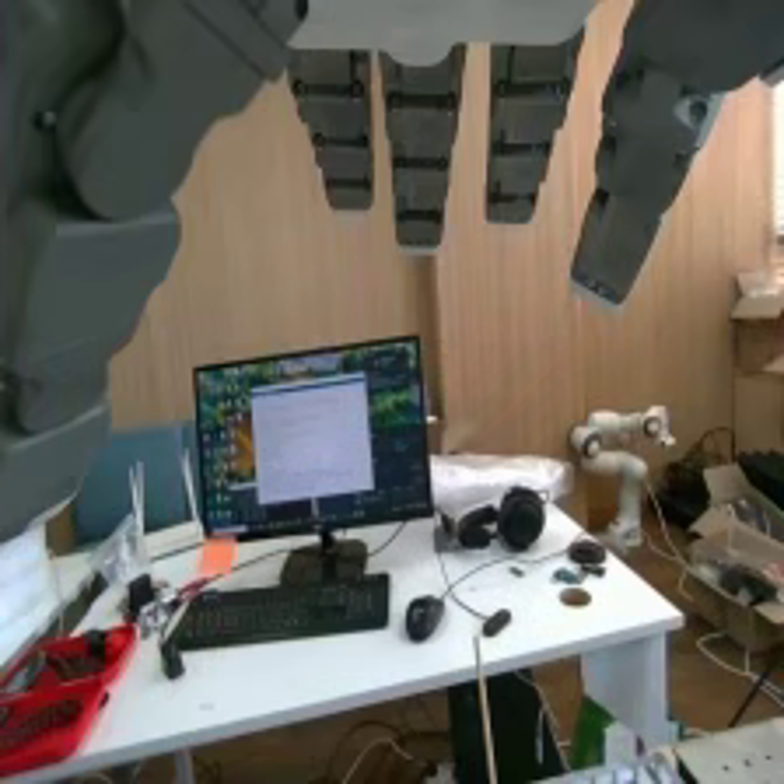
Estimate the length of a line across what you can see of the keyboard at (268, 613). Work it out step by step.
Physical size ~ 43.5 cm
Edge pixels: (178, 623), (387, 601)
Size in pixels = sqrt((387 - 178)**2 + (623 - 601)**2) = 210 px
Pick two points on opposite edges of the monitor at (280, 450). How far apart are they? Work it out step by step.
Physical size ~ 53.8 cm
Edge pixels: (200, 460), (426, 434)
Size in pixels = sqrt((426 - 200)**2 + (460 - 434)**2) = 227 px
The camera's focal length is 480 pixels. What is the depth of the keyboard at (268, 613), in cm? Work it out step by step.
Distance = focal length * physical size / size in pixels = 480 * 43.5 / 210 = 99.4 cm
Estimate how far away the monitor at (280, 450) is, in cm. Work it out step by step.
Distance = focal length * physical size / size in pixels = 480 * 53.8 / 227 = 113.8 cm
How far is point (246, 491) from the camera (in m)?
1.131
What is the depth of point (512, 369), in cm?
264.5
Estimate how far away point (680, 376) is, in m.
2.867
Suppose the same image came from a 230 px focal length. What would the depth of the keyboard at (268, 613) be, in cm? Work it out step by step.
Distance = focal length * physical size / size in pixels = 230 * 43.5 / 210 = 47.6 cm
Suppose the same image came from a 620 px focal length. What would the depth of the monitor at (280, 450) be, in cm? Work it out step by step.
Distance = focal length * physical size / size in pixels = 620 * 53.8 / 227 = 146.9 cm
